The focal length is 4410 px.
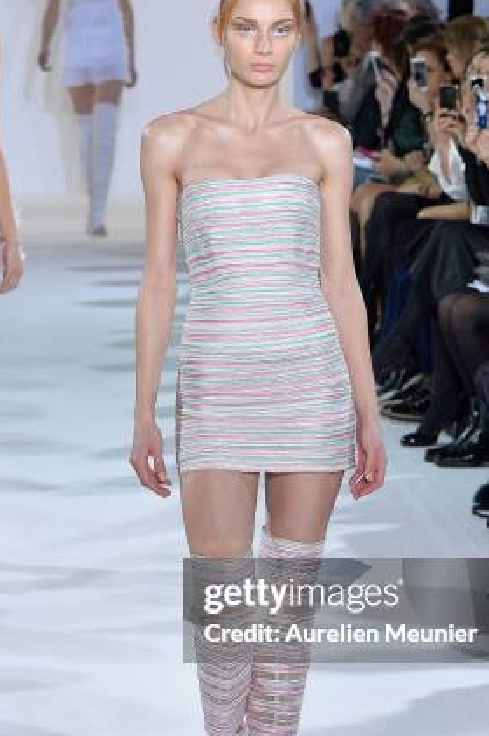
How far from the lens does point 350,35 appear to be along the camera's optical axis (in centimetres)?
1947

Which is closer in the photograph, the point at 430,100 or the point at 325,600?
the point at 325,600

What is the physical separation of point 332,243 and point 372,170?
32.4 feet

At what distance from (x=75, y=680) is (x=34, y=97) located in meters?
20.0

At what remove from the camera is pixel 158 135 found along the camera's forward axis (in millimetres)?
5748

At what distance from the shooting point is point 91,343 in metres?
16.5

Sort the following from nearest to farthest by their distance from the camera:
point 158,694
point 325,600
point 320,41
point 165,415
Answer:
point 158,694, point 325,600, point 165,415, point 320,41

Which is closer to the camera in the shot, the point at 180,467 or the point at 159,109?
the point at 180,467

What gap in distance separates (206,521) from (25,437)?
7.09 metres

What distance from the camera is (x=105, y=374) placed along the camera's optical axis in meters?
15.0

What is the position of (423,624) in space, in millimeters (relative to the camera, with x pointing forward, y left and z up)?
(8851, -359, -515)

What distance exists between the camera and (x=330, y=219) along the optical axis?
5.84 m

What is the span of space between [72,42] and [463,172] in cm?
1247

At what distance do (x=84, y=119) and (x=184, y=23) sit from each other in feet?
7.73

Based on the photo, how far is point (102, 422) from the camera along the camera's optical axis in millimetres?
13314

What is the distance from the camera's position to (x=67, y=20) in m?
25.2

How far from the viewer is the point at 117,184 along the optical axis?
28665 mm

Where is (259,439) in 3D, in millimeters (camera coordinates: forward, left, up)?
(5663, -19, -92)

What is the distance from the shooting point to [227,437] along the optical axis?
5.68 metres

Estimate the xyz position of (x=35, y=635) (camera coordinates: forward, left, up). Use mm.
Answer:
(8675, 410, -525)

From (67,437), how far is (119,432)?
23cm

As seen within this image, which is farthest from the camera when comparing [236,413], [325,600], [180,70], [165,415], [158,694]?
[180,70]
